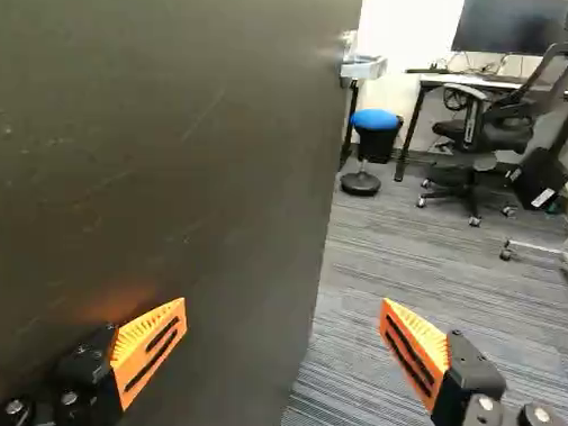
camera depth of the surface at (355, 342):
1.1 m
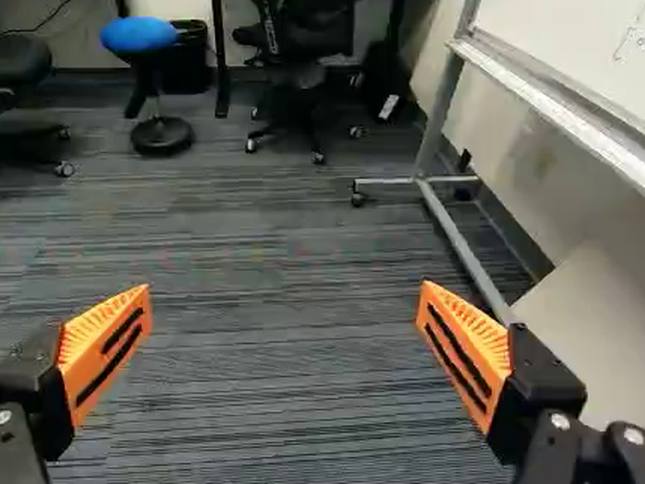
camera depth of the surface at (254, 196):
1.6 m
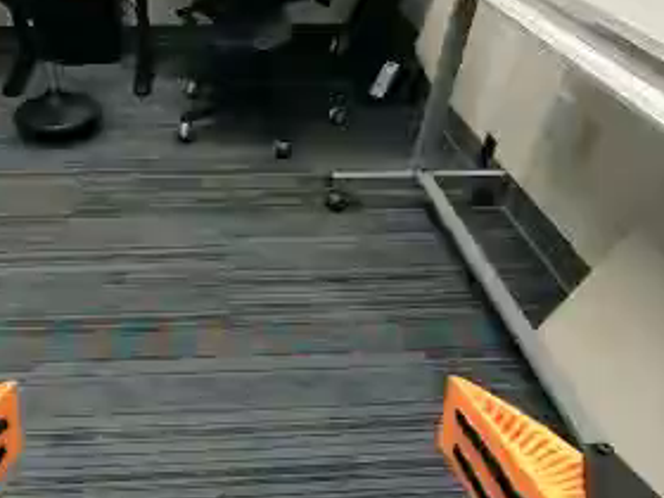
camera depth of the surface at (318, 171):
1.9 m
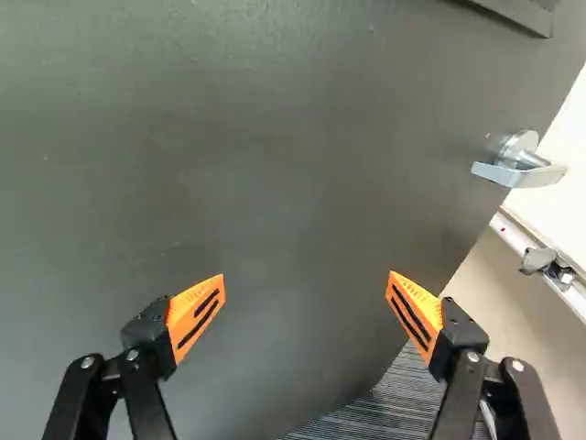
camera depth of the surface at (436, 406):
0.9 m
